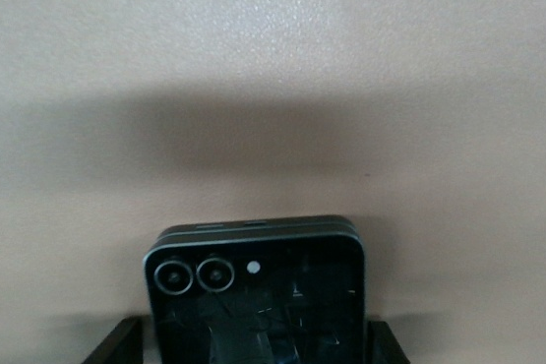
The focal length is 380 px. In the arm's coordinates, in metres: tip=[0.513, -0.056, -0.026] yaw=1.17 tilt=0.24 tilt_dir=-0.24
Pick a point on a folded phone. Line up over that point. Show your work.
Folded phone: at (257, 329)
Where the gripper would land: (255, 329)
Error right in the picture ≈ 0.003 m
Error up in the picture ≈ 0.024 m
Picture right, in the arm's axes = (cos(yaw), sin(yaw)) = (cos(1.17), sin(1.17)) = (0.390, 0.921)
Picture up, in the arm's axes = (-sin(yaw), cos(yaw)) = (-0.921, 0.390)
Move = error right · picture right + error up · picture up = 0.003 · (0.390, 0.921) + 0.024 · (-0.921, 0.390) = (-0.021, 0.012) m
Goal = tip + move = (0.513, -0.056) + (-0.021, 0.012) = (0.492, -0.044) m
Distance to move = √((-0.021)² + 0.012²) = 0.024 m
Lined up before moving (within 0.02 m)? 0.024 ≥ 0.02, so no
